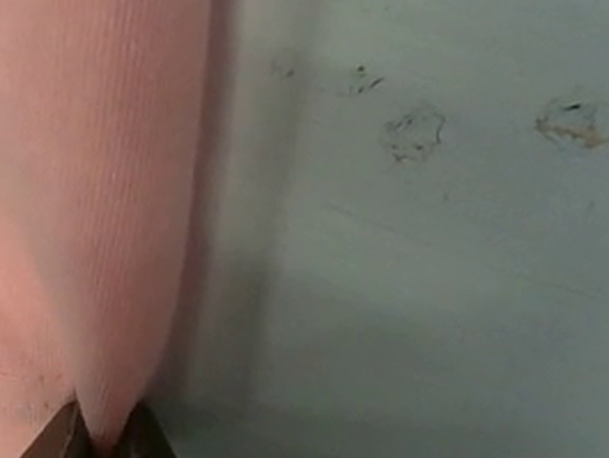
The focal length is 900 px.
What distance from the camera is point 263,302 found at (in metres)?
0.12

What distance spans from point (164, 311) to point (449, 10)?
0.06m

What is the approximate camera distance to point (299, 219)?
106 millimetres

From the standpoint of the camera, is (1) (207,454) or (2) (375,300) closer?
(2) (375,300)

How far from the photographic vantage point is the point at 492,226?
97mm

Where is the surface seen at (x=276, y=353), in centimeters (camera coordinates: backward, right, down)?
(-12.0, -0.4, 1.7)

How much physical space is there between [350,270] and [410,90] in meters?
0.02

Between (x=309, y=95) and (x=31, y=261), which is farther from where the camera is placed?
(x=31, y=261)

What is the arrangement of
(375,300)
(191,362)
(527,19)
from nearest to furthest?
(527,19) → (375,300) → (191,362)

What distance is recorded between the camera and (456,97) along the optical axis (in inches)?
3.57

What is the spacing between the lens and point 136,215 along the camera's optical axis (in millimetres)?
106

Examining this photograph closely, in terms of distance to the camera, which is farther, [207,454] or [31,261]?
[207,454]

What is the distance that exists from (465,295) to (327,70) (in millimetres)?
29

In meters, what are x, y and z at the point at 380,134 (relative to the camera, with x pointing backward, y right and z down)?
(-0.096, 0.007, -0.009)

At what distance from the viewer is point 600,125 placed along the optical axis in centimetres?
8.7

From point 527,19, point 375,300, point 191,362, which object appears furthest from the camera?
point 191,362

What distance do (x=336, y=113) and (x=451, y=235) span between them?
1.8 centimetres

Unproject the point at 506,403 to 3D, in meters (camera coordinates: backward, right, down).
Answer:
(-0.109, 0.023, 0.021)

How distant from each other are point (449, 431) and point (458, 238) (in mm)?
29

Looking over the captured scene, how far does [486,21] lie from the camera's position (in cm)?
8.6

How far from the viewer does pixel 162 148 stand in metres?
0.10

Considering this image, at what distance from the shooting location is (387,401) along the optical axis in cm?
11.7
